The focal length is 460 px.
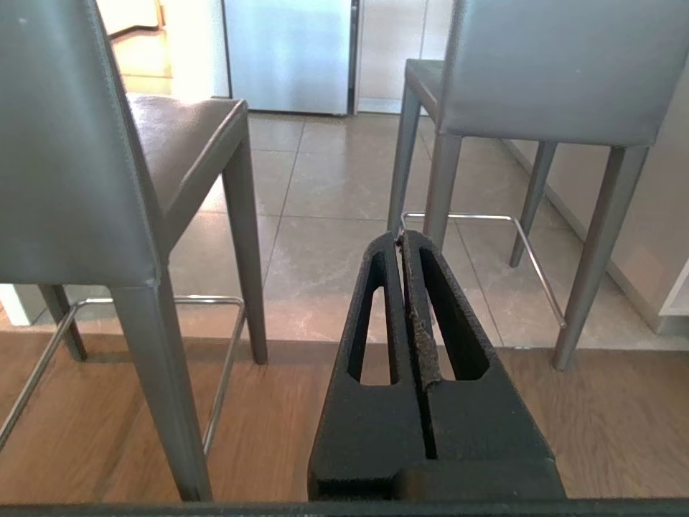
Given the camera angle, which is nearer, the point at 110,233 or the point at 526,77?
the point at 110,233

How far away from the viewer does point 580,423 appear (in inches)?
36.60

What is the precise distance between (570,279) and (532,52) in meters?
0.87

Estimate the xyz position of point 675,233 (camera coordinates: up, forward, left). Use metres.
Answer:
(0.059, 1.022, -0.762)

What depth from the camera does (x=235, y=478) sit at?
0.82 meters

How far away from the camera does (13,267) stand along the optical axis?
1.228 ft

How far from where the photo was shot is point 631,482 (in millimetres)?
823

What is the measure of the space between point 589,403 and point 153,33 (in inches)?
181.72

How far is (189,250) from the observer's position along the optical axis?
1.40 meters

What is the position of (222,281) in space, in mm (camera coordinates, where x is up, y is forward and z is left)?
(-62, 1287, 331)

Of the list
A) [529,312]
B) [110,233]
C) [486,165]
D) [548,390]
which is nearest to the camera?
[110,233]

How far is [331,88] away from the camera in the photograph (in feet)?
8.05

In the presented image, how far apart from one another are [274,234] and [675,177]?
110.3 cm

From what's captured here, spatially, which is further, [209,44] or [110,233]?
[209,44]

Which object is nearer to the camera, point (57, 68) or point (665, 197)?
point (57, 68)

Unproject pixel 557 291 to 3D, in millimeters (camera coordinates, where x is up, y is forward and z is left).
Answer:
(-96, 1307, -618)

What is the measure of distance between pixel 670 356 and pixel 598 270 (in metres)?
0.41

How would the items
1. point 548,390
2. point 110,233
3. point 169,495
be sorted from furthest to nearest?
1. point 548,390
2. point 169,495
3. point 110,233

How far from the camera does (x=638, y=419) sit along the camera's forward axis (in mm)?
941

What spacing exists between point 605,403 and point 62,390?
1.14 meters

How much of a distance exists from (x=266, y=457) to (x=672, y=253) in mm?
992

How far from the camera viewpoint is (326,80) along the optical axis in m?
2.43

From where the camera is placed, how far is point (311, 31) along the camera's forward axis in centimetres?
229.9
